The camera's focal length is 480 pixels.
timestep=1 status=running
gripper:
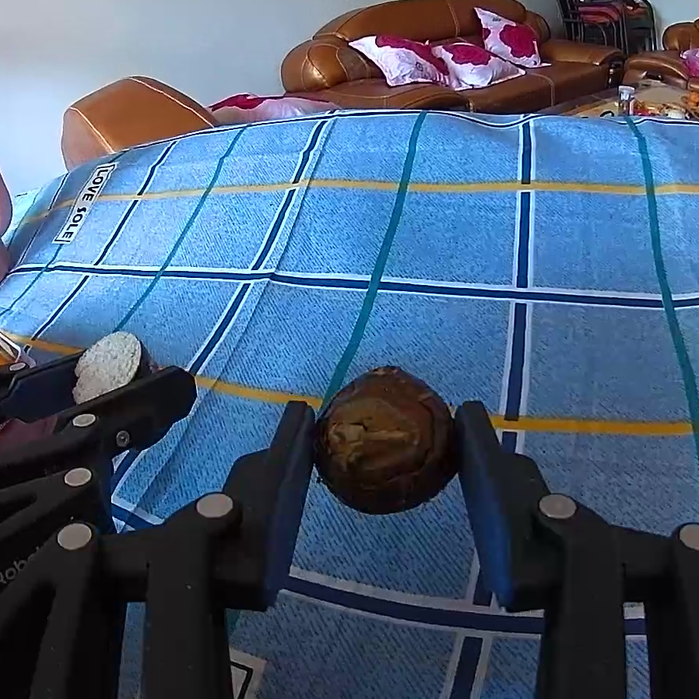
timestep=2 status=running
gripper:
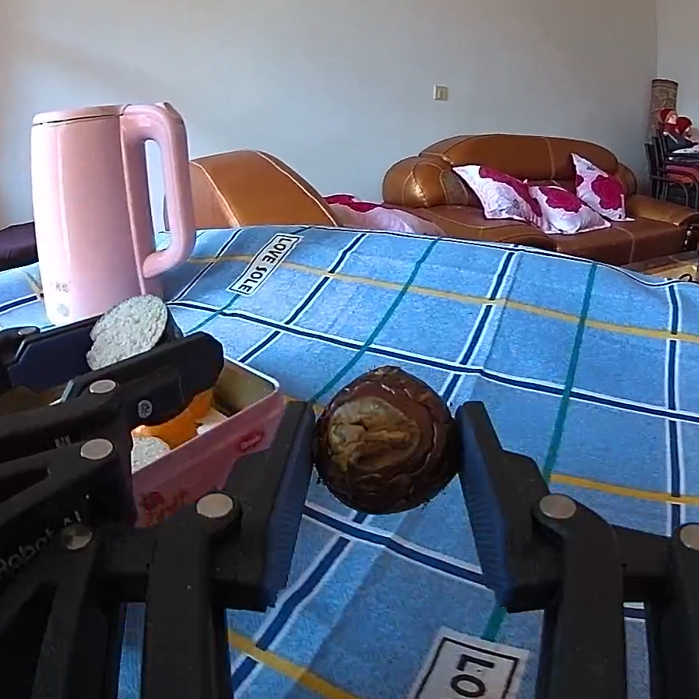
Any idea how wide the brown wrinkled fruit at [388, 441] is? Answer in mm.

Around 36 mm across.

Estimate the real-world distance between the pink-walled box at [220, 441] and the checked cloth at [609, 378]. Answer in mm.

Just about 258 mm.

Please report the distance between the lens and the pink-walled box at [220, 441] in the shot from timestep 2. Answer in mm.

The camera is 208 mm from the pink-walled box at [220, 441] in the shot from timestep 2.

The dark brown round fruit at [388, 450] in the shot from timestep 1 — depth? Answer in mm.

About 105 mm.

